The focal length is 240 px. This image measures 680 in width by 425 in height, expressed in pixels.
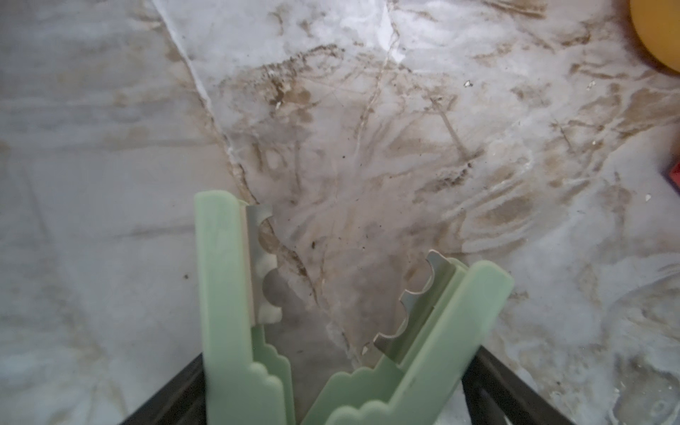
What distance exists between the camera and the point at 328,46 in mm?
113

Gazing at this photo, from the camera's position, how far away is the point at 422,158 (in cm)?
11.2

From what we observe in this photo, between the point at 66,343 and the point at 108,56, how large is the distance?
0.383 ft

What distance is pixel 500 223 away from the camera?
0.366ft

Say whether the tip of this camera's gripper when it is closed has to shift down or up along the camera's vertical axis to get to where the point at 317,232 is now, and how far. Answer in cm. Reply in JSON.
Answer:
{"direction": "up", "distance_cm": 4.5}

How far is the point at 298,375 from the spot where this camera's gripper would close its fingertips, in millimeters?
21

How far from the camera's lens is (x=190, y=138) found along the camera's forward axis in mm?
106

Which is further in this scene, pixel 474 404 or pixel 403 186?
pixel 403 186

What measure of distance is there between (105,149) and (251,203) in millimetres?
67

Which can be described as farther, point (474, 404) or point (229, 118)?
point (229, 118)

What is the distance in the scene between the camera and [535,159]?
0.115m

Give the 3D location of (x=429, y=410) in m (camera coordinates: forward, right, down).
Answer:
(0.074, 0.029, 0.055)

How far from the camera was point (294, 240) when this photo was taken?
0.105 m

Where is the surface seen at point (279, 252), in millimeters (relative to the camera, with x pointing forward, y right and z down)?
(105, -25, 13)

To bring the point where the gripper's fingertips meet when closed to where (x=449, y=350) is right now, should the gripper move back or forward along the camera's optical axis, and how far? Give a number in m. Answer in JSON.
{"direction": "back", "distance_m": 0.019}

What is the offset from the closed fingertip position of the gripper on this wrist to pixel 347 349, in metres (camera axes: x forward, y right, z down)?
(0.008, 0.005, 0.002)

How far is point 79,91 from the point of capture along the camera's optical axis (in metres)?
0.105

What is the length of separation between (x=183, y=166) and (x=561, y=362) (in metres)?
0.189

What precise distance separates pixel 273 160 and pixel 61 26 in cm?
11.0

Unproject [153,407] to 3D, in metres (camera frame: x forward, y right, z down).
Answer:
(0.066, -0.051, 0.048)

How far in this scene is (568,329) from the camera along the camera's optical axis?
4.32 inches

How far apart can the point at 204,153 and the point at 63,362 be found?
0.320 ft

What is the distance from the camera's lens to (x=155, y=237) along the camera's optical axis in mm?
102

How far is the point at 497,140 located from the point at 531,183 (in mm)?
25
